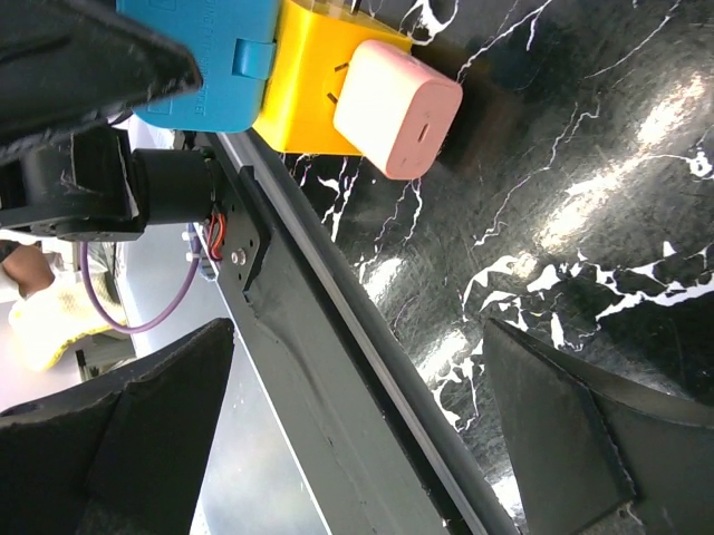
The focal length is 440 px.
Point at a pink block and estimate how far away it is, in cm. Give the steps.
Position in the image: (397, 105)
Edge pixels: (343, 88), (444, 138)
Size in pixels = sqrt((444 - 343)^2 + (138 - 88)^2) = 113 px
Physical size: about 4.4 cm
Distance = focal length * physical size / size in pixels = 440 * 4.4 / 113 = 17.1 cm
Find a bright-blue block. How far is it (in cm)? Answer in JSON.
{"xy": [229, 33], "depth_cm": 14.9}
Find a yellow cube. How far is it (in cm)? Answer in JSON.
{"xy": [318, 36], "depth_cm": 15.6}
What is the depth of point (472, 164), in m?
0.185
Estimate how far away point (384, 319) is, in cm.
24.4
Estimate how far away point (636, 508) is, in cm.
6.7
